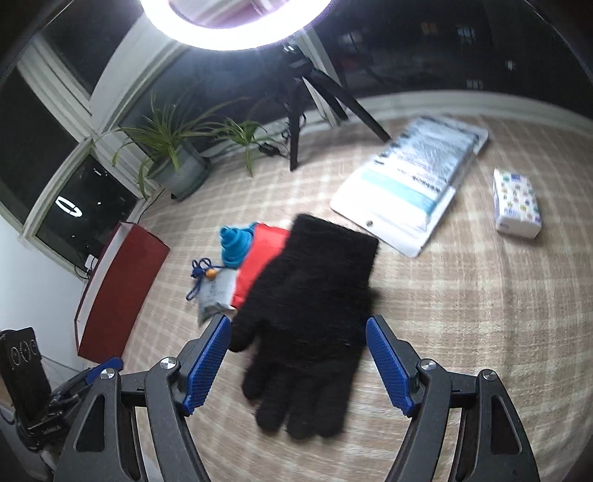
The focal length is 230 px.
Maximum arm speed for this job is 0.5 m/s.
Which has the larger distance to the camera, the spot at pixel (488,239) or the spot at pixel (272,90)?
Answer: The spot at pixel (272,90).
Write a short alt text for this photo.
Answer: A robot gripper reaches over a checked tablecloth with a black glove, small colorful items, packages and a potted plant under a ring light.
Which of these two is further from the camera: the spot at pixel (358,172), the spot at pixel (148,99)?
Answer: The spot at pixel (148,99).
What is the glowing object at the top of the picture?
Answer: A ring light
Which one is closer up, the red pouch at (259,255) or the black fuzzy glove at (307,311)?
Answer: The black fuzzy glove.
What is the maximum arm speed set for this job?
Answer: 0.5 m/s
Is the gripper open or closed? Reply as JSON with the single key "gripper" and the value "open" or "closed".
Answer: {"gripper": "open"}
